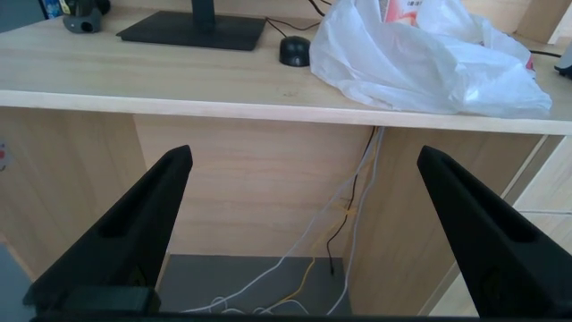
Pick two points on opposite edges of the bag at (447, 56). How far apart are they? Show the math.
Real size ≈ 31.1 cm
Opposite edges: (310, 48), (531, 61)
Size in the image = √((531 − 310)² + (61 − 48)²) = 221 px
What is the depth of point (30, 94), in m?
0.33
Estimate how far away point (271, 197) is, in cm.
102.1
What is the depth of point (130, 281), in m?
0.07
